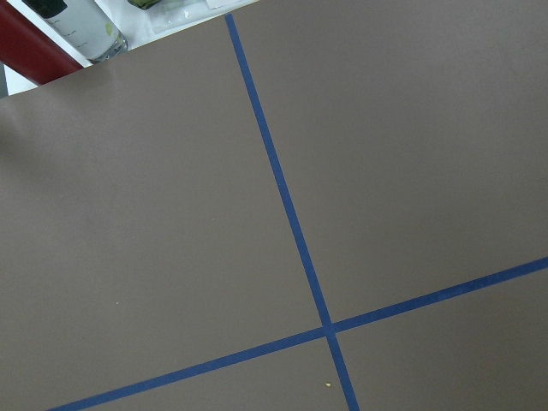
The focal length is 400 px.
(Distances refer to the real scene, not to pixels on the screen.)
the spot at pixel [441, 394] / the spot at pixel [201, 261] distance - 0.278 meters
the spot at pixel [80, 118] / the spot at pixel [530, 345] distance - 0.560 meters
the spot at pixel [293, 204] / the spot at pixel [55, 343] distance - 0.312 meters
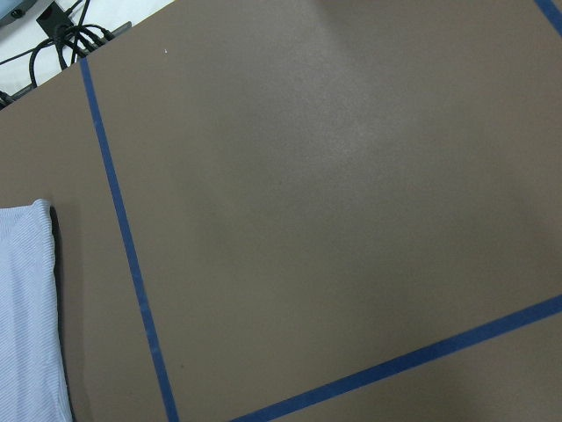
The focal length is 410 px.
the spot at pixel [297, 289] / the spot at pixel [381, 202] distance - 0.096 meters
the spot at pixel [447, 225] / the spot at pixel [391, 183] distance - 0.052 meters
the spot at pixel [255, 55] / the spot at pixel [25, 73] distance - 0.440 meters
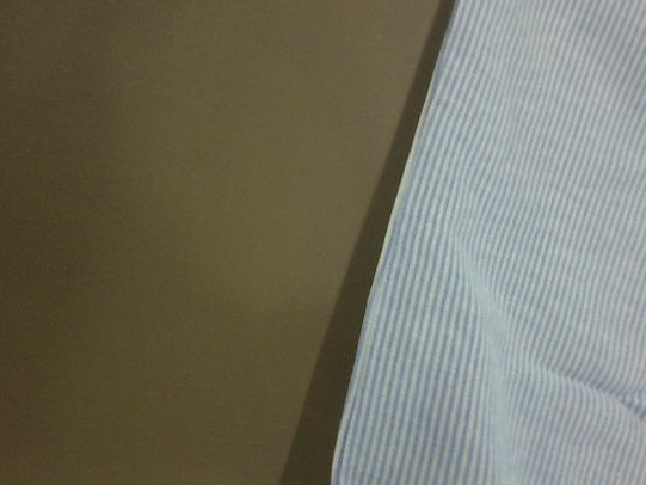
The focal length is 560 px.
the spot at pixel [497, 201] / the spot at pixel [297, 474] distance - 0.108 meters
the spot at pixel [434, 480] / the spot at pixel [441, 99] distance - 0.121 meters
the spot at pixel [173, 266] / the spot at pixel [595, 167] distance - 0.145 meters
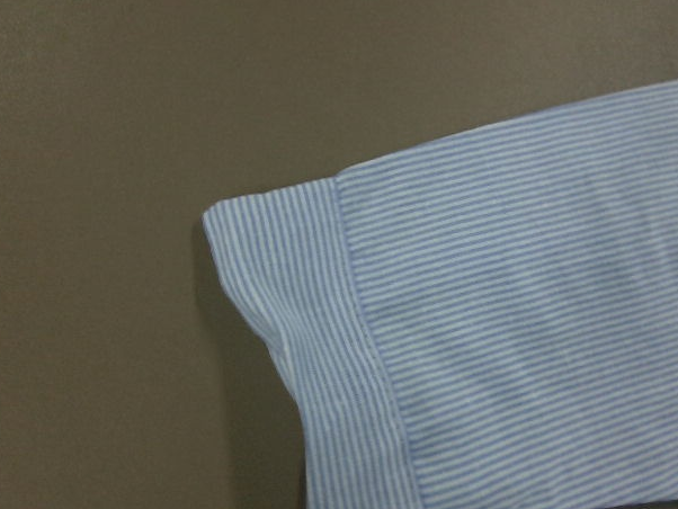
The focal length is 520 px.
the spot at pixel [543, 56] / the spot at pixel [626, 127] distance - 0.039 meters
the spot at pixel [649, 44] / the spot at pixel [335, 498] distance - 0.193 meters
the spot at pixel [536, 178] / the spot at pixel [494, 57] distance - 0.045 meters
